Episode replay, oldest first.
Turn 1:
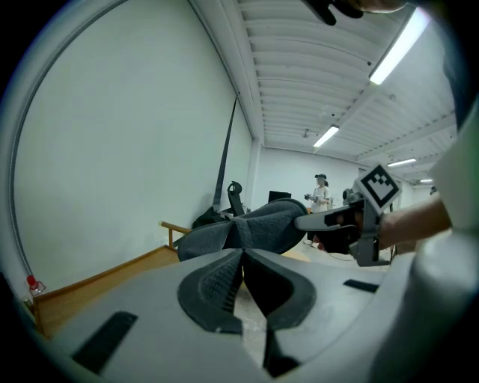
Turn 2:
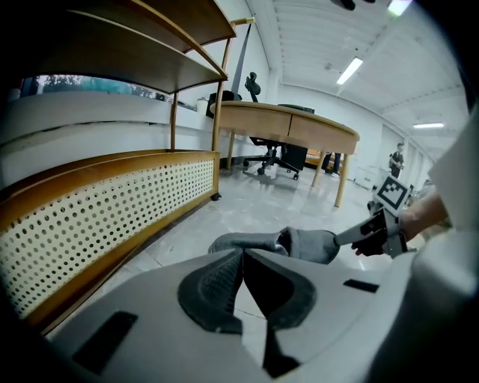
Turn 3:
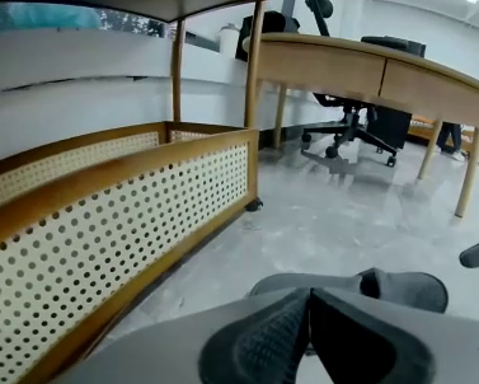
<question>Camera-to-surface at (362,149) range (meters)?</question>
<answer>1.25</answer>
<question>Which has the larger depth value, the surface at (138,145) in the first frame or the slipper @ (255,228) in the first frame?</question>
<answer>surface at (138,145) in the first frame</answer>
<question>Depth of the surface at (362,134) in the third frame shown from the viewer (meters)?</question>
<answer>1.05</answer>
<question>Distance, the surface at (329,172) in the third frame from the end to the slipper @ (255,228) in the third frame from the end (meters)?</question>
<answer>4.87</answer>
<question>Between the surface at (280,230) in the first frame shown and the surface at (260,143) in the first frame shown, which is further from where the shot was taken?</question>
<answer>surface at (260,143) in the first frame shown</answer>
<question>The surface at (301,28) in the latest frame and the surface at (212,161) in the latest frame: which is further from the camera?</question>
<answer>surface at (301,28) in the latest frame</answer>
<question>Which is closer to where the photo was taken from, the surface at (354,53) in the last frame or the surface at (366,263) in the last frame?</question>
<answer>surface at (366,263) in the last frame</answer>
